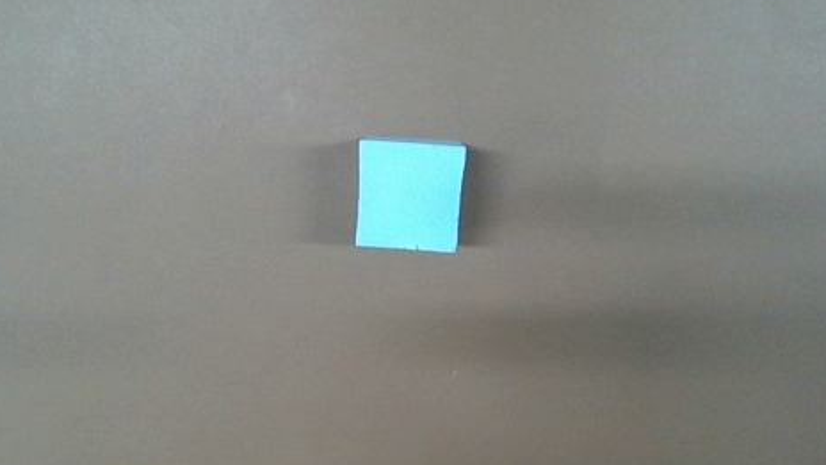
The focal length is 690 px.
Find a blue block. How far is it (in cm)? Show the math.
Pixel: (412, 180)
Opposite edges: (406, 248), (414, 141)
Size in the image = sqrt((414 - 406)^2 + (248 - 141)^2) = 107 px
Physical size ≈ 6.0 cm
Depth = focal length * physical size / size in the image = 690 * 6.0 / 107 = 38.7 cm
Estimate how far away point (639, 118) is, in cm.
43.5
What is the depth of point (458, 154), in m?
0.384
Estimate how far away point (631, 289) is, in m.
0.459
